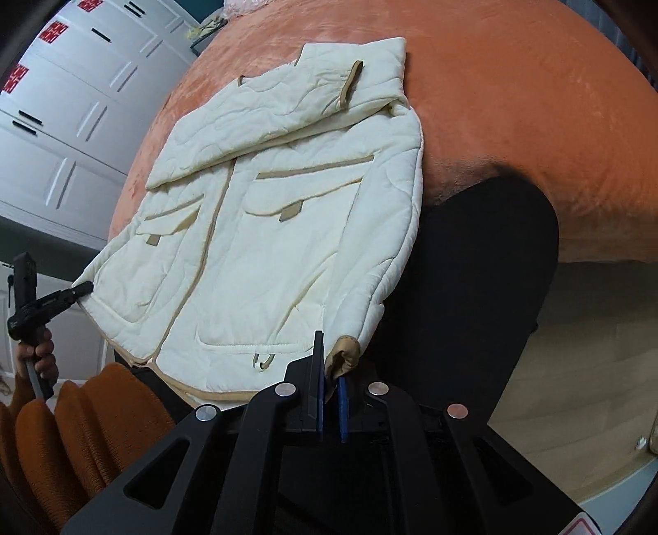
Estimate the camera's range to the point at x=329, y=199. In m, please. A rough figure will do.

0.22 metres

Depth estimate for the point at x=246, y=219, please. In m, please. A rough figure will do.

0.26 metres

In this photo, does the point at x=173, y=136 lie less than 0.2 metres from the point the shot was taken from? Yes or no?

no

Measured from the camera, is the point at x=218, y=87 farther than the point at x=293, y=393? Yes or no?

yes

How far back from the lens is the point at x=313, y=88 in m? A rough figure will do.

0.25 metres

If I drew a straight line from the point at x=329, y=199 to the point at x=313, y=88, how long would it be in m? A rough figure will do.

0.17 metres

